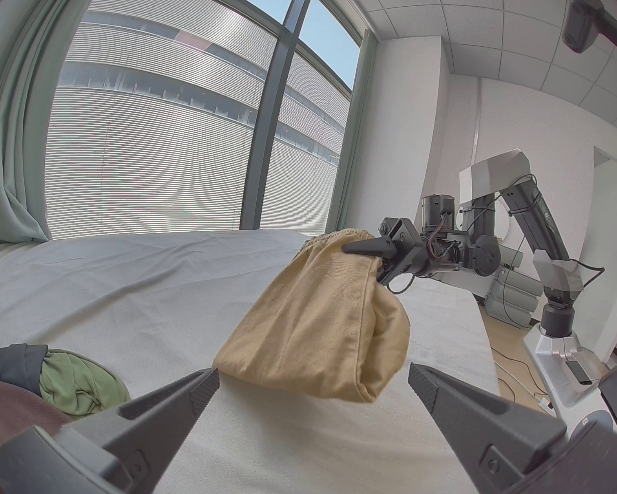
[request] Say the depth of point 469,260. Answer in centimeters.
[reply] 27.2 cm
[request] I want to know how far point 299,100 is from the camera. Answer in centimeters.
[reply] 155.5 cm
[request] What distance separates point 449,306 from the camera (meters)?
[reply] 0.688 m
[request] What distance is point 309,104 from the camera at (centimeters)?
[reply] 165.7 cm
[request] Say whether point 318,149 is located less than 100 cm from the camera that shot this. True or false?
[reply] false
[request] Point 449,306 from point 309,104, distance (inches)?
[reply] 74.5 in
